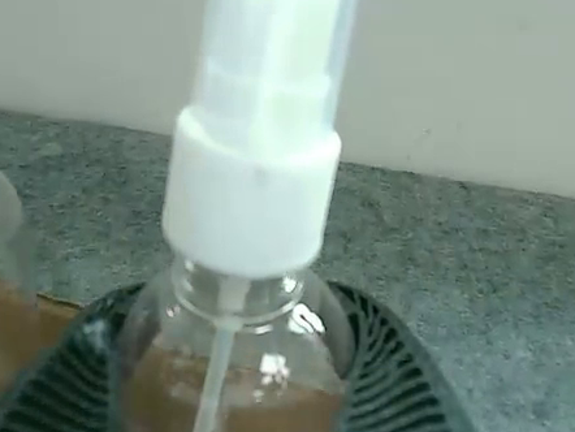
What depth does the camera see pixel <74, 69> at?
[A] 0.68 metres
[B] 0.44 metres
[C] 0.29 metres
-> [C]
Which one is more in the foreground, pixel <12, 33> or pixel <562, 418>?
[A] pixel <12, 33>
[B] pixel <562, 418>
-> [B]
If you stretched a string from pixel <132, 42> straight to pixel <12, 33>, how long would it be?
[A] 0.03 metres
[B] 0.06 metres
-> [B]
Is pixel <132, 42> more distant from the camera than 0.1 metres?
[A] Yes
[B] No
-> [A]
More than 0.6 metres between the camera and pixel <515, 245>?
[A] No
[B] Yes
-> [A]
